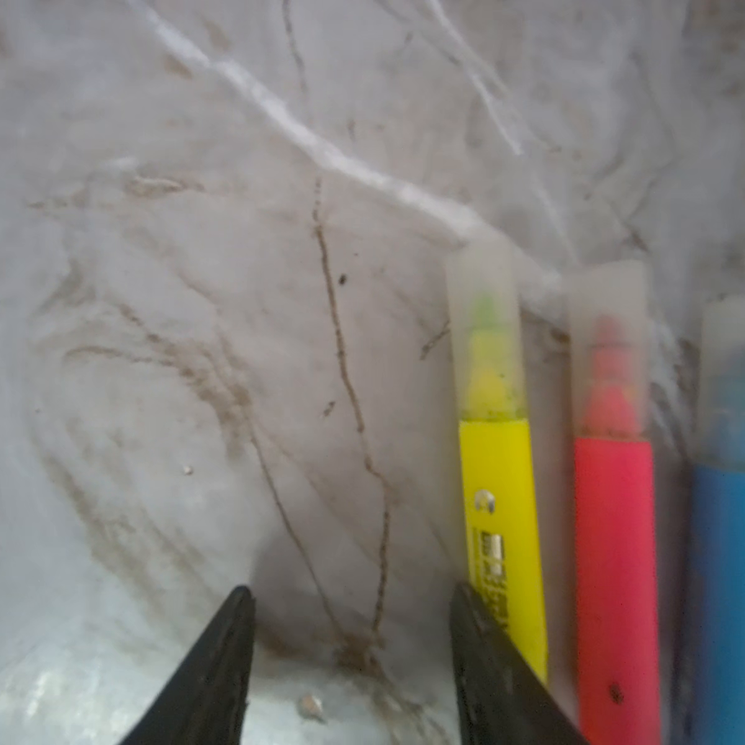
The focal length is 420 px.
1. If the pale translucent pen cap at column 609, row 290 were dragged vertically to the bottom of the photo, would the bottom-left quarter contain it?
No.
2. Which gripper side, right or left, should face the pale translucent pen cap at column 609, row 290 for a sideways push, as the camera sees it?
Right.
